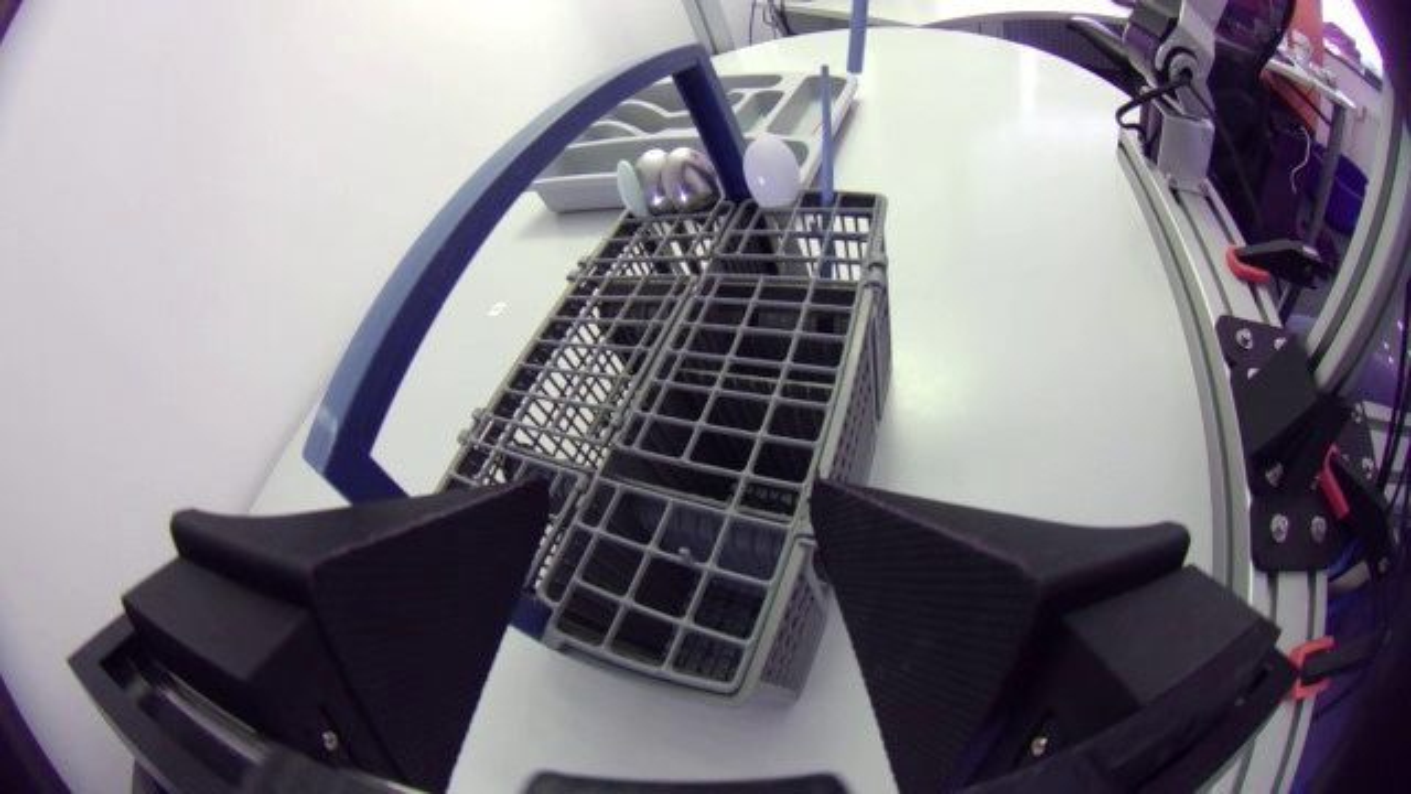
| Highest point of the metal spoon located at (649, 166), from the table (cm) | 15.0 |
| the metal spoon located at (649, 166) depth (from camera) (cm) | 25.0 |
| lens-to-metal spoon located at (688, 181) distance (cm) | 24.8 |
